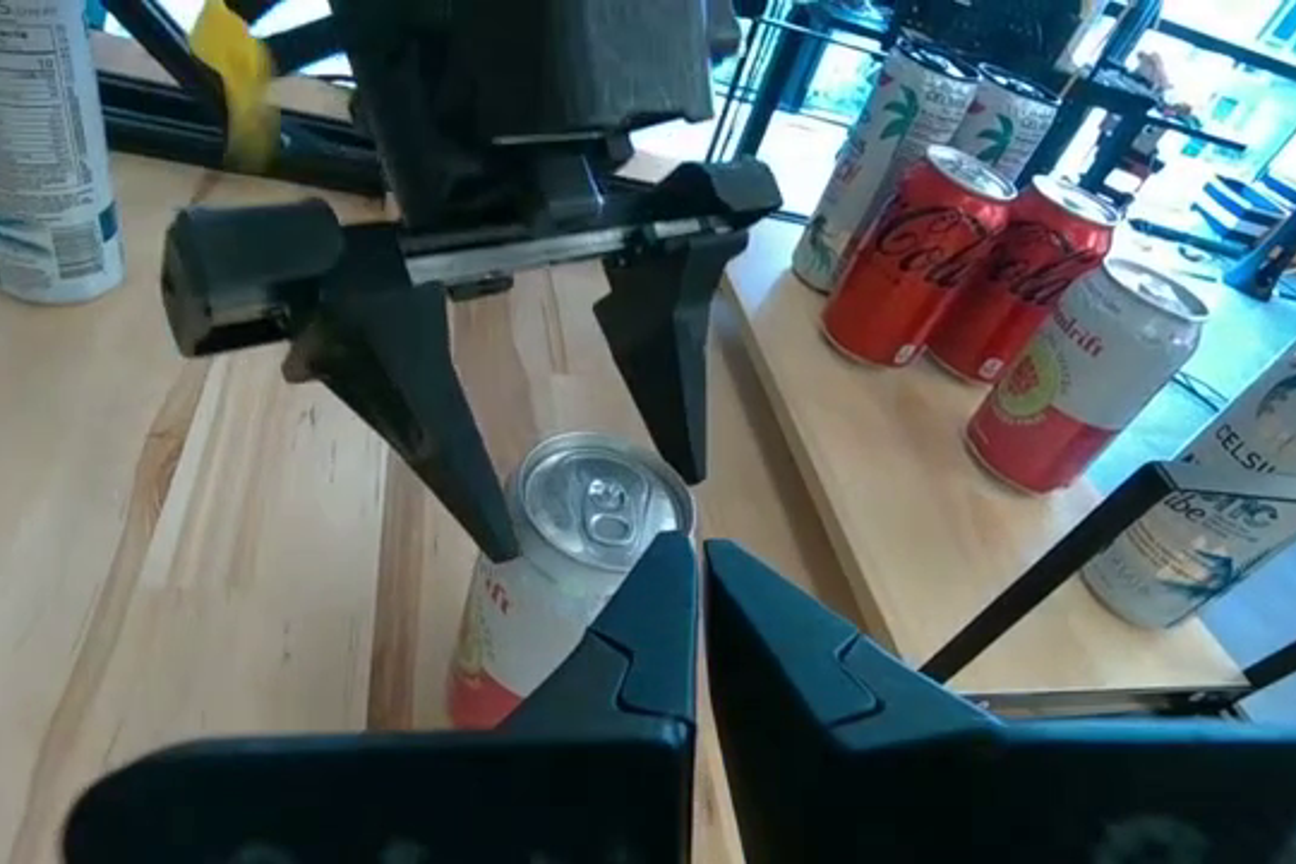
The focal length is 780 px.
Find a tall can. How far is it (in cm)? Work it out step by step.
Location: (1119, 334)
Edges: (998, 475), (1167, 278)
Apparent size = √((1167 − 998)² + (475 − 278)²) = 260 px
Physical size ≈ 12.6 cm
Depth = focal length × physical size ÷ apparent size = 780 × 12.6 ÷ 260 = 37.8 cm
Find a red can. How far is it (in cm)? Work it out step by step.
Location: (927, 241)
Edges: (853, 357), (981, 162)
Apparent size = √((981 − 853)² + (357 − 162)²) = 233 px
Physical size ≈ 12.7 cm
Depth = focal length × physical size ÷ apparent size = 780 × 12.7 ÷ 233 = 42.5 cm
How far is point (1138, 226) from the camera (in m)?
3.733
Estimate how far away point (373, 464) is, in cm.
37.2
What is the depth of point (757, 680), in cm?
7.4
